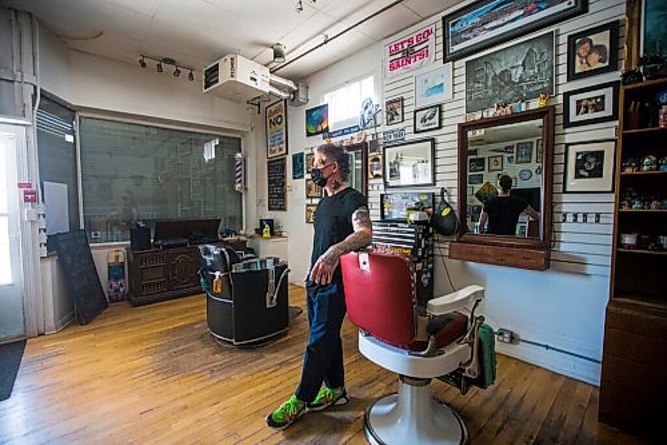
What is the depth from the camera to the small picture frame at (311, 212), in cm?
478.1
